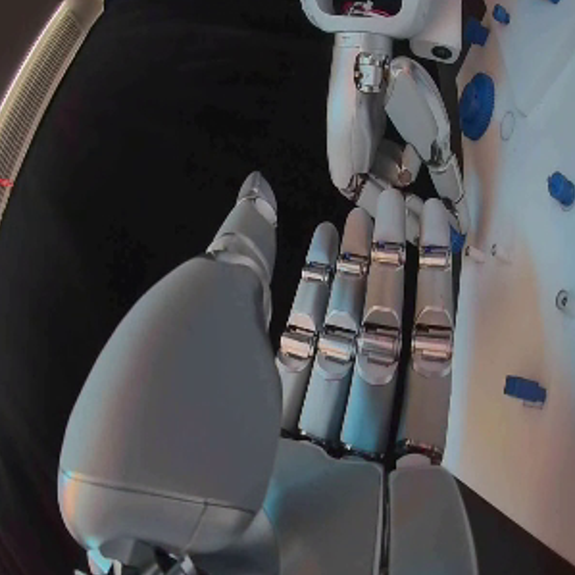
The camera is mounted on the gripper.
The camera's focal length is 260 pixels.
Determine whether point [122, 199] is positioned farther from the camera than point [18, 177]. Yes or no?
No.
Which object has the greater depth, point [93, 125] or point [108, 277]?
point [93, 125]
Does point [131, 299] appear deeper in the image than point [179, 64]? Yes or no?
No.
Say the depth of point [24, 120]. Give it in cm. Just the number.
72.7
